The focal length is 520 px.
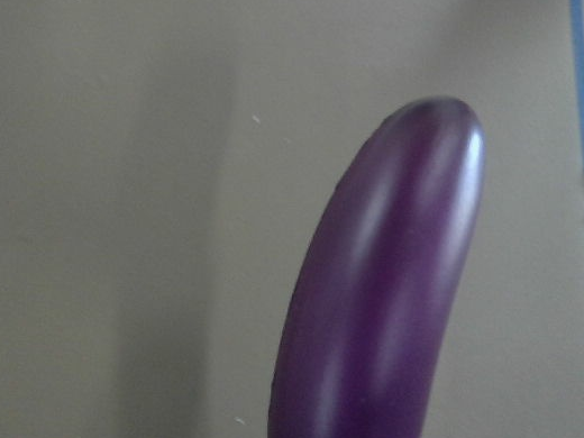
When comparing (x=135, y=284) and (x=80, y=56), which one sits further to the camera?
(x=80, y=56)

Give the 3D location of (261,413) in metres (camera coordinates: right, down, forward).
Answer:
(-0.015, 0.096, 0.260)

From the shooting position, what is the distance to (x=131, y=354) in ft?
0.835

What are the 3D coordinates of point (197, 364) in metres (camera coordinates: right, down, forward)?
(-0.047, 0.071, 0.259)

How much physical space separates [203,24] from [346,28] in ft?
0.285

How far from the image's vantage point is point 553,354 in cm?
29.4

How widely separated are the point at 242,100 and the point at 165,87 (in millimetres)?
43

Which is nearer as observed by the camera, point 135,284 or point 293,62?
point 135,284

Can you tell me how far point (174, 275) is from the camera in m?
0.266

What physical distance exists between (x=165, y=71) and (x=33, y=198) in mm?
97

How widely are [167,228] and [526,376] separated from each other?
0.689ft

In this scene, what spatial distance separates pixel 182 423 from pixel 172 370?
0.025 meters

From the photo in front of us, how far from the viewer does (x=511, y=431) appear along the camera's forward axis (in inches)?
11.02

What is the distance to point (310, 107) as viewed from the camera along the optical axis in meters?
0.301

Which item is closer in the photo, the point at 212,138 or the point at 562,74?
the point at 212,138

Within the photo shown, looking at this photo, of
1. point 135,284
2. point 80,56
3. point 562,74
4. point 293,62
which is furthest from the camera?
point 562,74

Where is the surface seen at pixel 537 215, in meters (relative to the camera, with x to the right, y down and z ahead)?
(0.147, -0.002, 0.312)

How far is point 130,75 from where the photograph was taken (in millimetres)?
286

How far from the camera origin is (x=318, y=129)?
0.299 metres

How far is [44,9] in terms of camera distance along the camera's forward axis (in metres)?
0.287

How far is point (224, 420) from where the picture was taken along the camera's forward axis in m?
0.256

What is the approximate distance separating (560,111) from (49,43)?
1.017ft

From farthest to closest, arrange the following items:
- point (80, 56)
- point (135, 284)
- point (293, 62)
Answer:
point (293, 62) > point (80, 56) > point (135, 284)
